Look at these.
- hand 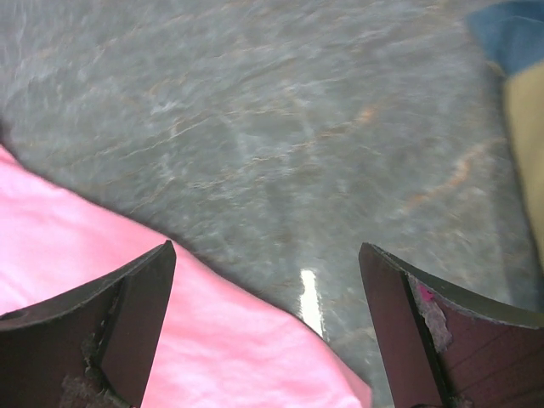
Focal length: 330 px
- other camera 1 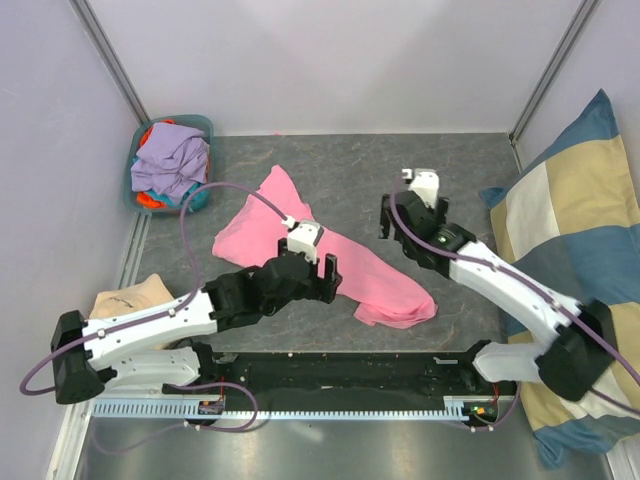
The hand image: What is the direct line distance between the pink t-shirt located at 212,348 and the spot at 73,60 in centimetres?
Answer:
The estimated distance from the spot at 73,60 to the pink t-shirt located at 212,348 is 31.8 cm.
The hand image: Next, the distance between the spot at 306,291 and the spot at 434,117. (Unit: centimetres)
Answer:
The distance separating the spot at 306,291 and the spot at 434,117 is roughly 22.1 cm.
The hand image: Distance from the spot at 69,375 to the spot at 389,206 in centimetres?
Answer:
Going straight from the spot at 389,206 to the spot at 69,375 covers 30.6 cm.
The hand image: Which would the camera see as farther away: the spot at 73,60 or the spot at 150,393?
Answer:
Comparing how far the spot at 73,60 and the spot at 150,393 are from the camera, the farther is the spot at 73,60.
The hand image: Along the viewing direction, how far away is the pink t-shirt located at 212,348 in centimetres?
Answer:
The picture puts the pink t-shirt located at 212,348 at a depth of 28.2 cm.
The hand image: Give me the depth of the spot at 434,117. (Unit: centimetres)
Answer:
The spot at 434,117 has a depth from the camera of 34.3 cm.
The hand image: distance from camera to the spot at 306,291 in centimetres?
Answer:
Seen from the camera, the spot at 306,291 lies at a depth of 31.6 cm.
